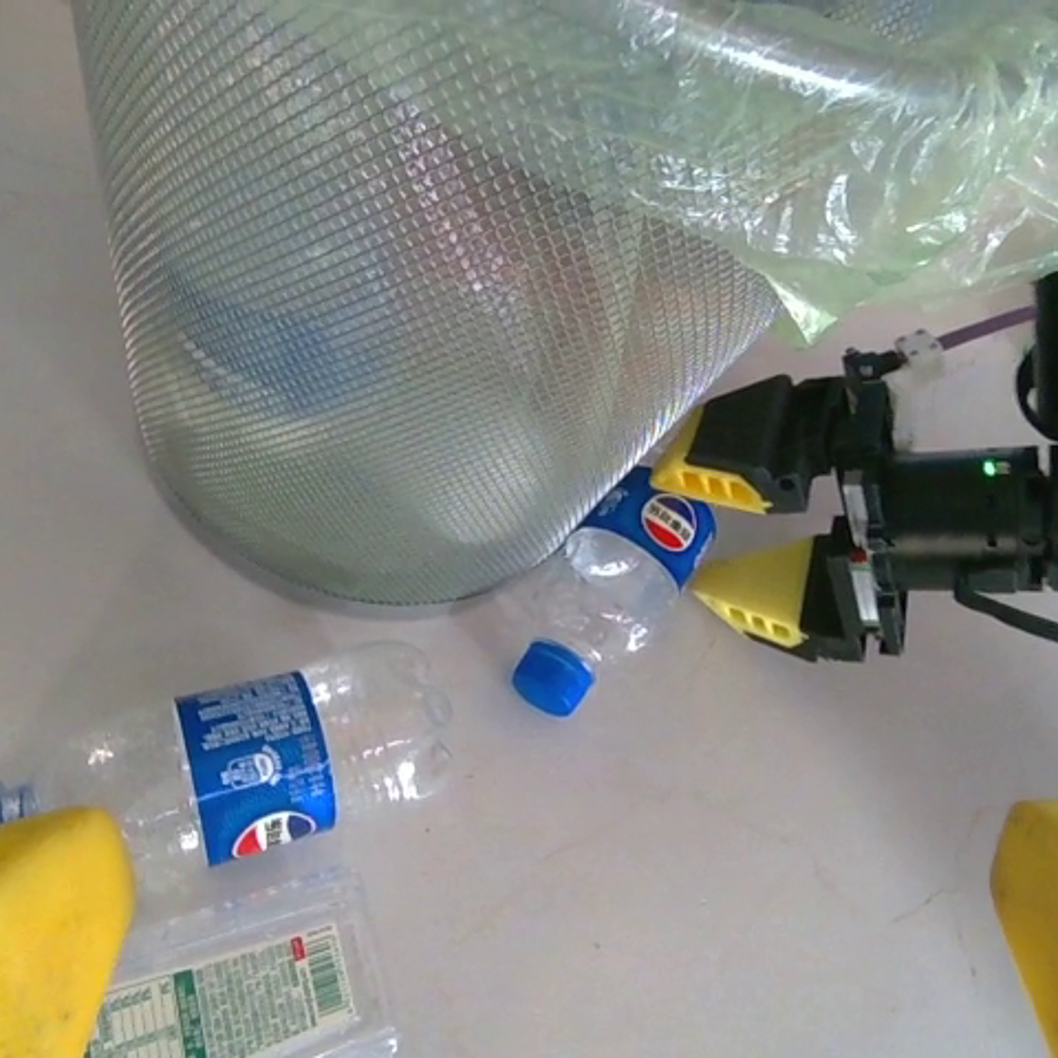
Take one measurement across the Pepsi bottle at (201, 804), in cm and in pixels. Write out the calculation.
Physical size ≈ 5.3 cm
Edge pixels: (163, 704), (223, 863)
Size in pixels = √((223 - 163)² + (863 - 704)²) = 170 px
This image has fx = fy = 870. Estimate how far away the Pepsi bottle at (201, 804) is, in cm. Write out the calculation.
Distance = focal length × physical size / size in pixels = 870 × 5.3 / 170 = 27.1 cm
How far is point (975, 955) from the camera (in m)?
0.395
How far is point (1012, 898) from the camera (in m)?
0.091
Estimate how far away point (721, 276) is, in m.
0.205
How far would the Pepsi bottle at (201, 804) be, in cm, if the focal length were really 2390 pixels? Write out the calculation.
Distance = focal length × physical size / size in pixels = 2390 × 5.3 / 170 = 74.5 cm
